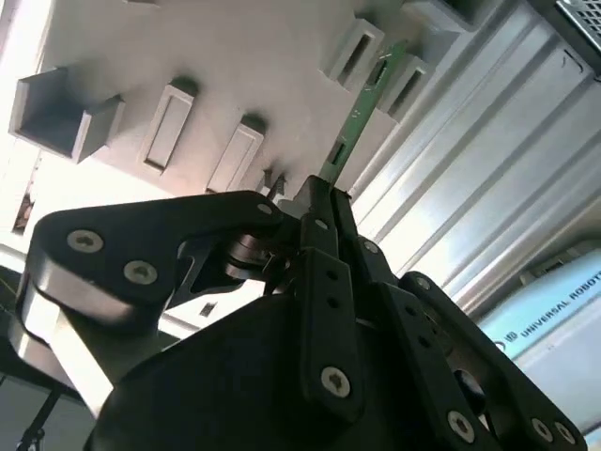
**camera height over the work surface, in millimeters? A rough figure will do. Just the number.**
241

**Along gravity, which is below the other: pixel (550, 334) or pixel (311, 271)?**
pixel (550, 334)

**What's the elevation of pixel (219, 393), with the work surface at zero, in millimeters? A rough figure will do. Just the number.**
203

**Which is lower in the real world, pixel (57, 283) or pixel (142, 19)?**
pixel (142, 19)

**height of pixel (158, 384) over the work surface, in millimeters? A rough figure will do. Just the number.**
204

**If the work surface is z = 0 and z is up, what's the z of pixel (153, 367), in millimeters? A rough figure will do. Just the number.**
201

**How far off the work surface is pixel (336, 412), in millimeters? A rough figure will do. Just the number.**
206

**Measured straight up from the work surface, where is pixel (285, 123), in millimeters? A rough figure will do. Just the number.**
0

